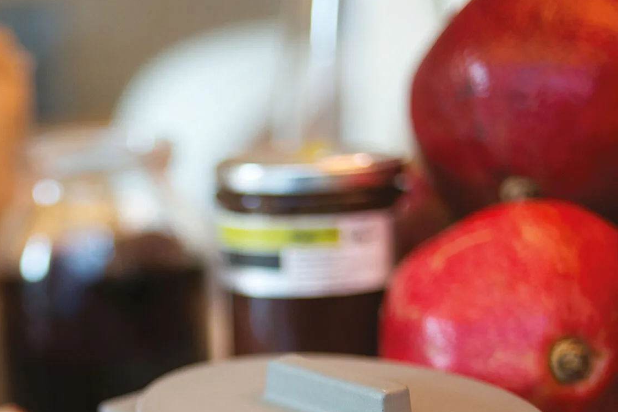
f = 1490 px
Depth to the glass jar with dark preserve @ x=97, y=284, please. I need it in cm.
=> 62.8
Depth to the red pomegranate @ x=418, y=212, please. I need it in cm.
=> 59.5
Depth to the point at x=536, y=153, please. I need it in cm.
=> 51.6
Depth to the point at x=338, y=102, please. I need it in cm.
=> 73.8
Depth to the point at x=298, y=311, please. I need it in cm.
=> 53.3
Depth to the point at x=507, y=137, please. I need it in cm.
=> 51.8
